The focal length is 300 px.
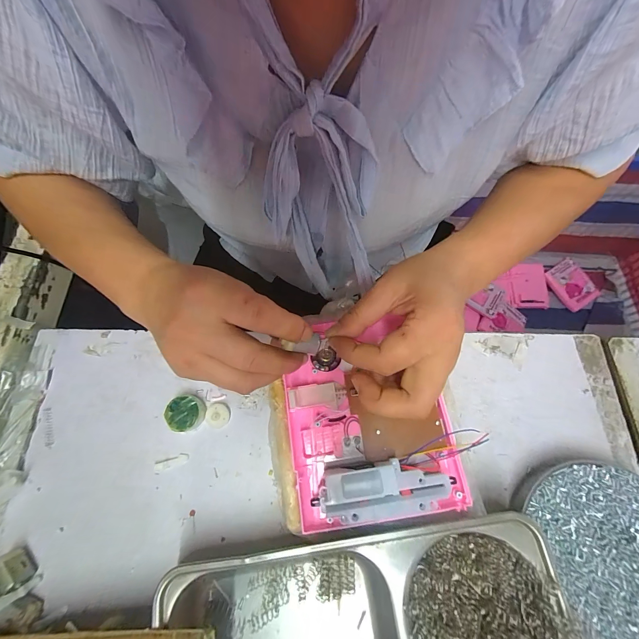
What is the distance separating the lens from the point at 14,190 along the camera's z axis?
257 millimetres

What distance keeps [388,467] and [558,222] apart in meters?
0.266

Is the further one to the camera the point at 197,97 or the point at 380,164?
the point at 380,164

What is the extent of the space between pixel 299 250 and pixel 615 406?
0.342m

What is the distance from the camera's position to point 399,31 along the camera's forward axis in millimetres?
157

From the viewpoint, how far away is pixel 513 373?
30.2 cm

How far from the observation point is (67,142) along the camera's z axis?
232 mm

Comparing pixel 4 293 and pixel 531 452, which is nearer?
pixel 531 452

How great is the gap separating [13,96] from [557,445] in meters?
0.520

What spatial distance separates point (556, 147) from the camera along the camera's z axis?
0.769ft

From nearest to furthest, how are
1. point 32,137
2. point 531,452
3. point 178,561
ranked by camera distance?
point 32,137, point 178,561, point 531,452

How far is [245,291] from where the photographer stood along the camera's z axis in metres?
0.169

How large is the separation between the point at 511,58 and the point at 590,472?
314 millimetres

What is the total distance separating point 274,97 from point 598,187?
0.293 meters

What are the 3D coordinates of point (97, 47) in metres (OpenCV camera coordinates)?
(-0.128, -0.157, 0.171)

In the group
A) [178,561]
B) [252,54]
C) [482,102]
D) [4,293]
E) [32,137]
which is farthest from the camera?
[4,293]

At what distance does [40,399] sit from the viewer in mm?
299

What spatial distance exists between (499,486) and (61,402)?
1.407 feet

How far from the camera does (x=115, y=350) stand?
315 millimetres

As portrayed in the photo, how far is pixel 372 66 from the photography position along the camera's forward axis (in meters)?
0.170

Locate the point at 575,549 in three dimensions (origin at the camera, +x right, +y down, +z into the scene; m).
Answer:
(0.202, 0.181, 0.233)

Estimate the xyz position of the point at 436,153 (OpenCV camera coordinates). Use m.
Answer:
(0.084, -0.118, 0.211)
